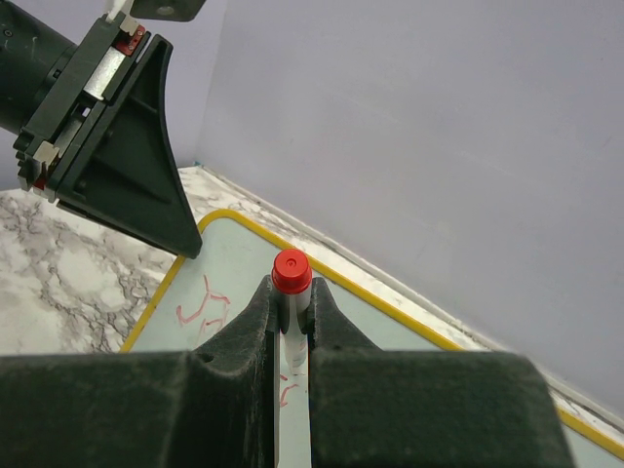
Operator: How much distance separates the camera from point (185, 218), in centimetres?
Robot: Approx. 22.7 cm.
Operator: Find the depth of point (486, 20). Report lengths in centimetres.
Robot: Approx. 51.5 cm.
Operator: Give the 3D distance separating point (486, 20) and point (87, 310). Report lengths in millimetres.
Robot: Approx. 608 mm.
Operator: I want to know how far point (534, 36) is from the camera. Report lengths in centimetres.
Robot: Approx. 49.2 cm.
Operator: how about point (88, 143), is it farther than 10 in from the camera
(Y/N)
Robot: N.
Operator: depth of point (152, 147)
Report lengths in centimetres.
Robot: Approx. 21.0 cm.
